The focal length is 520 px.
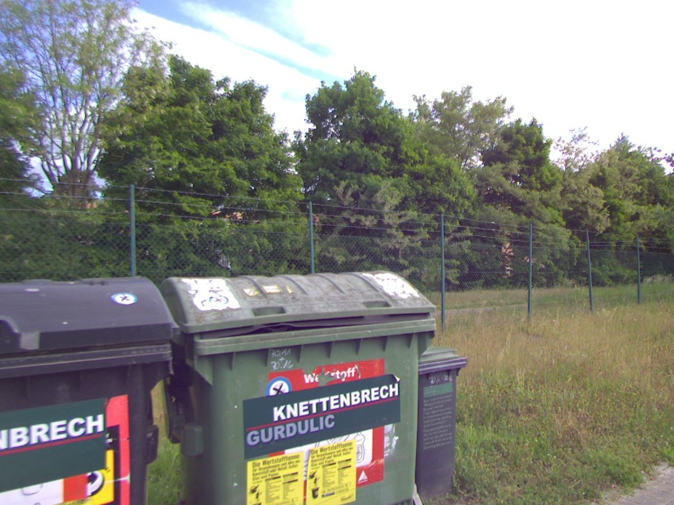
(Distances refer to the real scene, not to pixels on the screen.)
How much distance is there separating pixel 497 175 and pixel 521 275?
6.80 metres

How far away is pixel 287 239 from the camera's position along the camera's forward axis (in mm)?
20828

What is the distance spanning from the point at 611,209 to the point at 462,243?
541 inches

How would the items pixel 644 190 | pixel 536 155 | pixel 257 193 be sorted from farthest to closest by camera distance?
1. pixel 644 190
2. pixel 536 155
3. pixel 257 193

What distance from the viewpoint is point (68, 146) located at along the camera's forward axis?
16143 mm

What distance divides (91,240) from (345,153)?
1165 centimetres

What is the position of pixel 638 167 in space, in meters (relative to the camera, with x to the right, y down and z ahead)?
(22.58, -6.19, 36.87)

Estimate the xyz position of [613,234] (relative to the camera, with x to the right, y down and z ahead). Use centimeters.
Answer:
(1976, -127, 3524)

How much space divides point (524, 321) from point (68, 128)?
14.0 m

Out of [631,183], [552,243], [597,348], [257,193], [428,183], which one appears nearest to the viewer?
[597,348]

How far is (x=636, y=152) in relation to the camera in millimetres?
41312

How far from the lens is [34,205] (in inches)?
720

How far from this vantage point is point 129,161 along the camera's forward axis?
20.4 meters

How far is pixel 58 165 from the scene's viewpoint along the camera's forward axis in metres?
18.0

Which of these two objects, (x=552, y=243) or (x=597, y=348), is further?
(x=552, y=243)

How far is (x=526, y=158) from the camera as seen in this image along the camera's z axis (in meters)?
31.1

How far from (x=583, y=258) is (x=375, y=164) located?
18.3m

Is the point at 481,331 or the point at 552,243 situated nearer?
the point at 481,331

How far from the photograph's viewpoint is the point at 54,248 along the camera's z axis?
17.9 m

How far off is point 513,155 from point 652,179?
63.2 feet

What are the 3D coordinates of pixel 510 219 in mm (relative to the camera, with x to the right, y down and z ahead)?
(9580, -1733, 27779)

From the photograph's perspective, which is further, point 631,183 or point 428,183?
point 631,183

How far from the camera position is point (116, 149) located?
2063 centimetres
